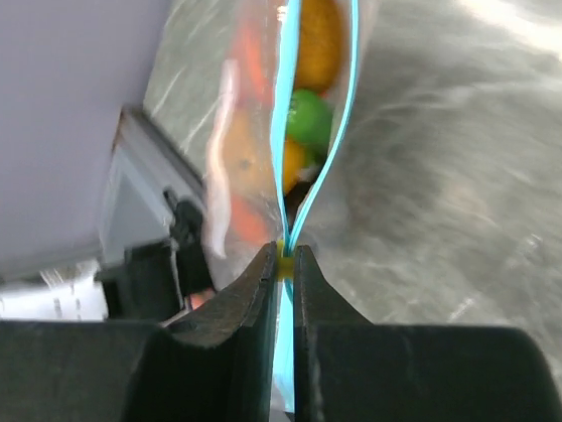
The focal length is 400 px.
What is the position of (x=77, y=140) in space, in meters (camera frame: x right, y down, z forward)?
(-0.312, -0.108, 0.616)

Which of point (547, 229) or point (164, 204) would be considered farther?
point (164, 204)

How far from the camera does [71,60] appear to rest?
0.527 m

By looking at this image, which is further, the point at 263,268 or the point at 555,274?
the point at 555,274

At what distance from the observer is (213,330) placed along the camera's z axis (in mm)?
73

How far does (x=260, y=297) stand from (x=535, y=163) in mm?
264

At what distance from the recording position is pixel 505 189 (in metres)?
0.288

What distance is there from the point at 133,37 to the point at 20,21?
0.134 meters

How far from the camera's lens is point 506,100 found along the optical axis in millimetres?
277

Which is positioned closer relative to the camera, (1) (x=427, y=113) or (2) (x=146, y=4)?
(1) (x=427, y=113)

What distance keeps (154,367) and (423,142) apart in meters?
0.326

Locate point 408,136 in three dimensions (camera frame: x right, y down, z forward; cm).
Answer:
(10.9, -6.4, 33.2)

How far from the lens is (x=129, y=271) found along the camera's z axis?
41.6 centimetres

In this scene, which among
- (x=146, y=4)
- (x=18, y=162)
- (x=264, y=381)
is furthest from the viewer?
(x=18, y=162)

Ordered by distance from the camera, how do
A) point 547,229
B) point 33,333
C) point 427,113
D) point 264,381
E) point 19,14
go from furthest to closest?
point 19,14
point 427,113
point 547,229
point 264,381
point 33,333

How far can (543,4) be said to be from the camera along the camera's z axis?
25.3cm

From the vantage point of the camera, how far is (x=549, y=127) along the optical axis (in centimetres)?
26.2

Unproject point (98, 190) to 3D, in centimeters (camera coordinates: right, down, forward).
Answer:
(-32.1, -3.6, 70.9)

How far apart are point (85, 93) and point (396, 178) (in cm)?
46.3

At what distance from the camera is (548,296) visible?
280 mm

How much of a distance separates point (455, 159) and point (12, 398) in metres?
0.325

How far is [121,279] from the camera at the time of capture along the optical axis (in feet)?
1.372

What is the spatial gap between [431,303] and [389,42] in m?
0.229
